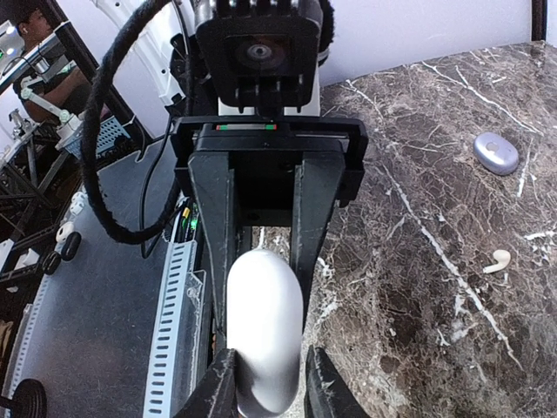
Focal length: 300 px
Tell me the distance between the lavender case at (498, 152) and the white earbud at (498, 259). Tell me briefly.

My estimate is 0.129 m.

Which one is closer up, the white earbud at (498, 259) or the lavender case at (498, 152)? Tell me briefly.

Going with the white earbud.

How far is the surface at (23, 160) from where the picture was taken? Tell me briefly.

Approximately 2.634 m.

Estimate the distance from the camera to the surface at (505, 66). Tell me briefly.

Estimated at 0.392 m.

I'd like the distance from the camera to the surface at (110, 136). Tell me briefly.

Depth: 0.712 m.

